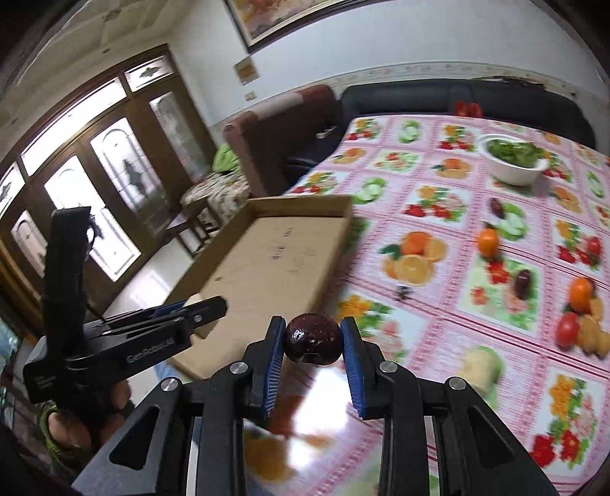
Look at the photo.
Looking at the dark plum at (x=313, y=338) and point (x=365, y=448), the camera sits closer to the dark plum at (x=313, y=338).
The dark plum at (x=313, y=338) and point (x=365, y=448) are 12cm apart.
Seen from the camera, of point (x=495, y=377) and point (x=117, y=257) the further one is point (x=117, y=257).
Measured in 3D, the distance from point (x=475, y=276) to point (x=117, y=257) is 326cm.
Point (x=181, y=81) and point (x=495, y=377) sit about 376cm from each other.
Point (x=475, y=276) lies at roughly 21cm from the camera.
